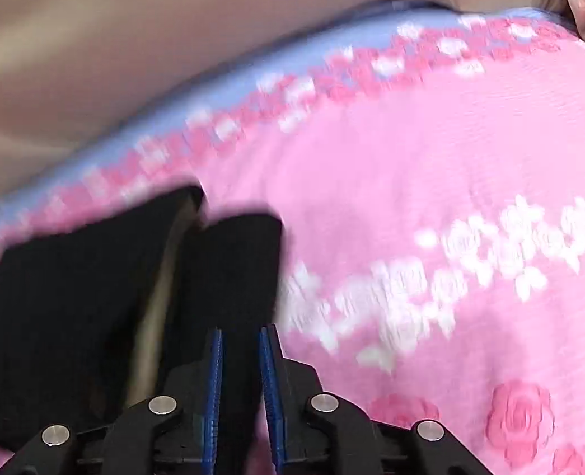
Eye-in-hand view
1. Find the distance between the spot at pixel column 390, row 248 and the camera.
20.2cm.
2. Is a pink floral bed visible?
Yes.
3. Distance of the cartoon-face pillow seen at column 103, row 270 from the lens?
This photo doesn't show any cartoon-face pillow.
